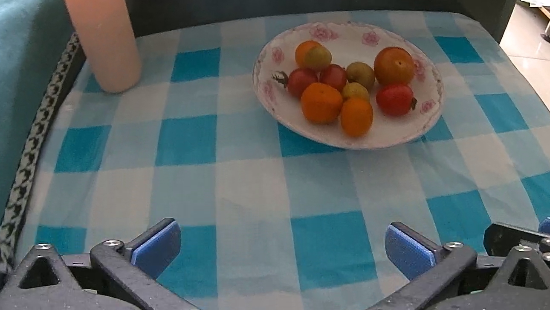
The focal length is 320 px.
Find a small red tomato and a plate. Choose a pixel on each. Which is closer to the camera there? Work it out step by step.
Small red tomato: at (396, 100), depth ≈ 27.3 cm
Plate: at (351, 42), depth ≈ 34.3 cm
Comparison: 27.3 < 34.3
Closer: small red tomato
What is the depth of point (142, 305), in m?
0.064
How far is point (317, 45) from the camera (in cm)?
30.6
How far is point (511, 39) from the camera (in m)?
0.968
